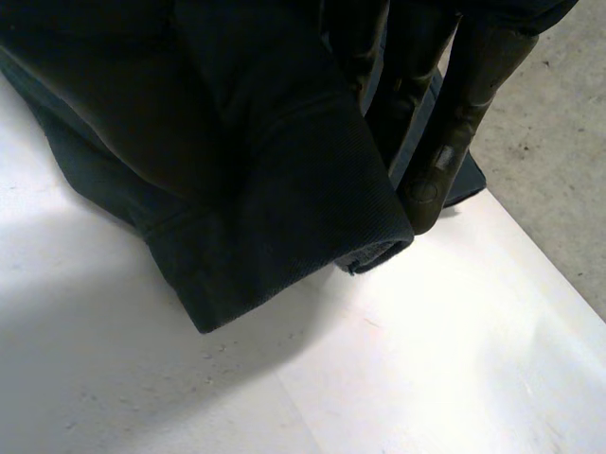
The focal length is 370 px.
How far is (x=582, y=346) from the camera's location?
38.4 cm

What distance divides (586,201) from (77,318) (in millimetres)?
615

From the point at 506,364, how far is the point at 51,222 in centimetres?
28.1

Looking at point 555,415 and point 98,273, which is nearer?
point 98,273

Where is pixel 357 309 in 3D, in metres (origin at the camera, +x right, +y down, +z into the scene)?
(0.031, 0.045, 0.198)

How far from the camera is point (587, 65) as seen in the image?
48.9 cm

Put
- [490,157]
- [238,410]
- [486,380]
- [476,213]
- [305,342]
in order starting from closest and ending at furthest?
[238,410] → [305,342] → [486,380] → [476,213] → [490,157]

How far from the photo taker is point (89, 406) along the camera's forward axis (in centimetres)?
10.3

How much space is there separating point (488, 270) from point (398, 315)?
179mm

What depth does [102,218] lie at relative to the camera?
0.140 meters

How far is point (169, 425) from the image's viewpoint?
0.111 metres

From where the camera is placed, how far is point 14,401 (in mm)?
94

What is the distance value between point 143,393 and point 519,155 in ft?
1.962

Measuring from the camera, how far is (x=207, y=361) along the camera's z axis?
0.131m

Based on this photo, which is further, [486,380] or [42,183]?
[486,380]

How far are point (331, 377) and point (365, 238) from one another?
0.100 m

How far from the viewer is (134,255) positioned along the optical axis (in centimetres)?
13.9

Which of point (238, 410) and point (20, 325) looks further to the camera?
point (238, 410)

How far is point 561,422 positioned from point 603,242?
363 millimetres

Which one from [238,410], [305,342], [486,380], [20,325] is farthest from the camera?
[486,380]

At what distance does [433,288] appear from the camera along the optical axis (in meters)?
0.260

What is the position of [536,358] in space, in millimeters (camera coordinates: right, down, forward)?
(188, 107, 293)

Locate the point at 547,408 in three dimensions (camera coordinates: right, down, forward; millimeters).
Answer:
(172, 128, 255)
